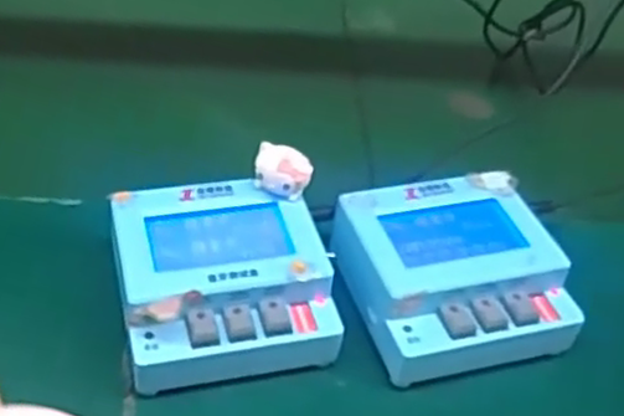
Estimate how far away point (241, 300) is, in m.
0.39
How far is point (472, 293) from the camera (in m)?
0.41
